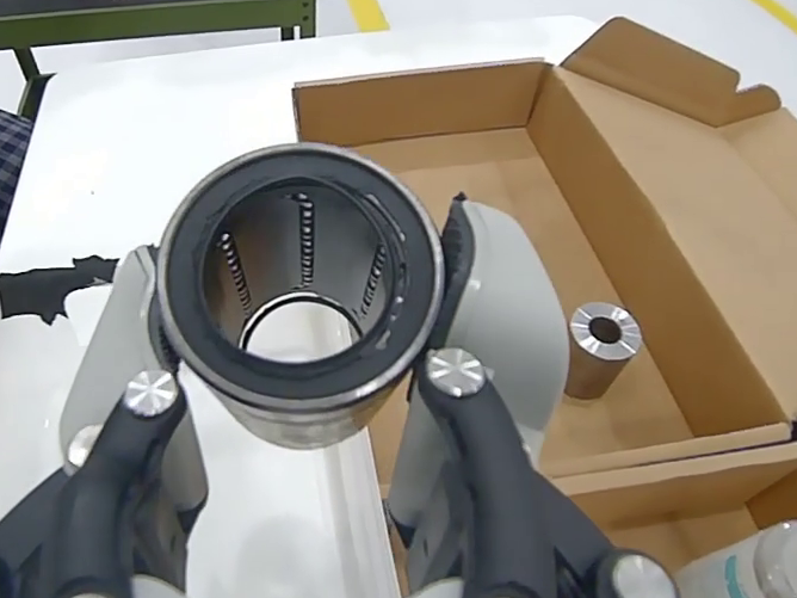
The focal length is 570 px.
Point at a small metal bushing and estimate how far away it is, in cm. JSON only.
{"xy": [604, 351], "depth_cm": 30.6}
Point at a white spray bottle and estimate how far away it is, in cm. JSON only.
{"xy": [784, 590], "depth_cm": 18.8}
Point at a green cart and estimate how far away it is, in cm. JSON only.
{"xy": [121, 23], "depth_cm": 97.1}
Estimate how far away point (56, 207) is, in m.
0.47
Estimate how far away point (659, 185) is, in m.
0.37
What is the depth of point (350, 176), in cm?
11.2
